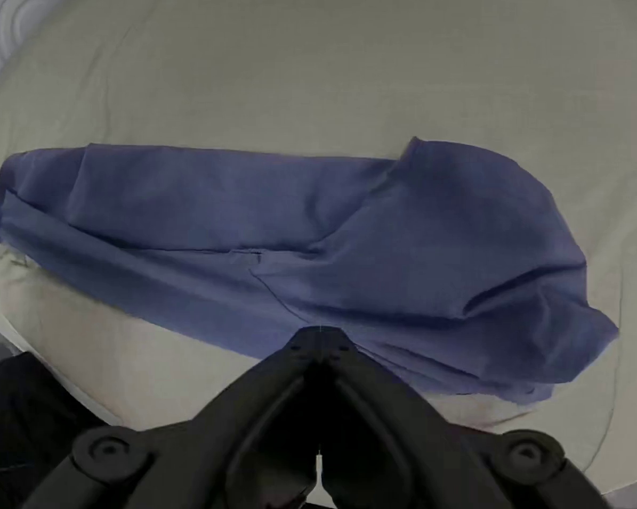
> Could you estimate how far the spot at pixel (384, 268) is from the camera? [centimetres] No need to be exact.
20 cm
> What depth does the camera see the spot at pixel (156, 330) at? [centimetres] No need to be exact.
22 cm
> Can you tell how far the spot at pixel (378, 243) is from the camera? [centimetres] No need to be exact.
21 cm
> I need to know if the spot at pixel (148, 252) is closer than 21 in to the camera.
Yes
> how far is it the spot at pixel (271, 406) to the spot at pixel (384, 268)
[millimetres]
145 mm
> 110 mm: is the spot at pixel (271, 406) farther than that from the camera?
No
